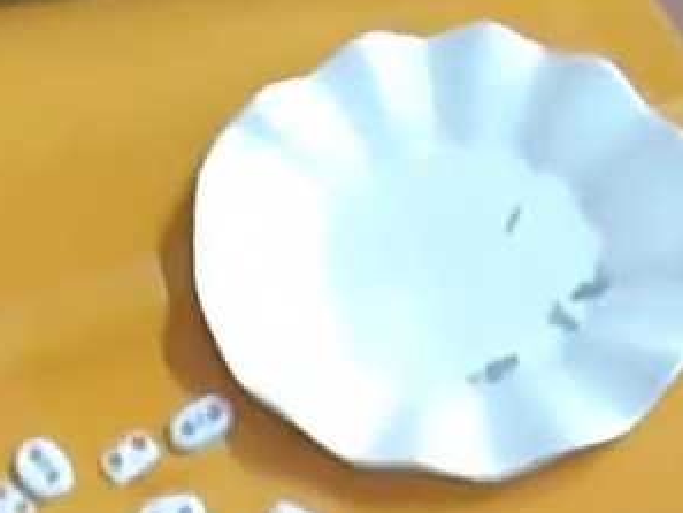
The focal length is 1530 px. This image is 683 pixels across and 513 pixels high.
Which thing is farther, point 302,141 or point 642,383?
point 302,141

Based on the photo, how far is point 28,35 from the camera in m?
0.67

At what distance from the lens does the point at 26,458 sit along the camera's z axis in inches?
20.89

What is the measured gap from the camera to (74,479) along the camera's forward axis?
52.8 cm

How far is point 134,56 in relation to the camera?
667 millimetres

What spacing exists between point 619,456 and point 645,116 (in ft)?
0.45

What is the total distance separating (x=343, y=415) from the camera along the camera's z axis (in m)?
0.52

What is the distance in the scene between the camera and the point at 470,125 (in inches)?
23.11

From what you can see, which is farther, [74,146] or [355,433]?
[74,146]

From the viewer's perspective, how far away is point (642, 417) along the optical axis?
512mm

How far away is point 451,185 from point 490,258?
0.03 m

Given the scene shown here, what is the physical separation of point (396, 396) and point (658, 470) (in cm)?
9.2

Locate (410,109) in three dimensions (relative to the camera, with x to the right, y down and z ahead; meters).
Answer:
(0.027, -0.057, 0.590)

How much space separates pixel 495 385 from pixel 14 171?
219mm

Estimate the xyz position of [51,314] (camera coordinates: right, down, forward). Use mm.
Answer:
(-106, 21, 575)

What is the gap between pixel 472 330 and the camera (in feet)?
1.80

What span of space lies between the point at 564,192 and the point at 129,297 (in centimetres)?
16.7

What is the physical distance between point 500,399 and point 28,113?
24.2 centimetres

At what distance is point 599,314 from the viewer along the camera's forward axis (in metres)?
0.54

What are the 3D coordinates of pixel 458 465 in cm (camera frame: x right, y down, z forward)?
(3.9, 6.8, 50.4)
